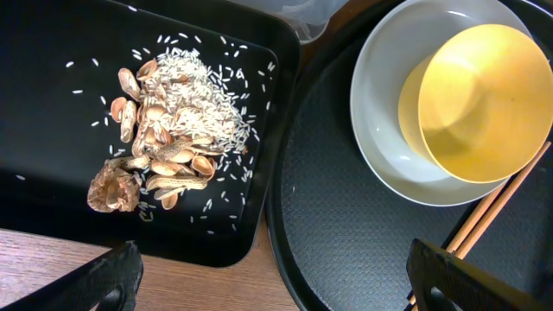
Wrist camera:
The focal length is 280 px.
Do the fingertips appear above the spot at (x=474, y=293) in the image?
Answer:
Yes
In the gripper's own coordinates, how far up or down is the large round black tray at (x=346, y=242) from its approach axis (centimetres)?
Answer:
11.6 centimetres down
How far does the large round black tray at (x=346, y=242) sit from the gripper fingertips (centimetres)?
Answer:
18.6 centimetres
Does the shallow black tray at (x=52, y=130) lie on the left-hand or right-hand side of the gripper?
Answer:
Left
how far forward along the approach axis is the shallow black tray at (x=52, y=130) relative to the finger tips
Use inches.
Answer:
5.3 inches
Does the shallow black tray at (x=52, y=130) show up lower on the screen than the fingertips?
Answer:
No
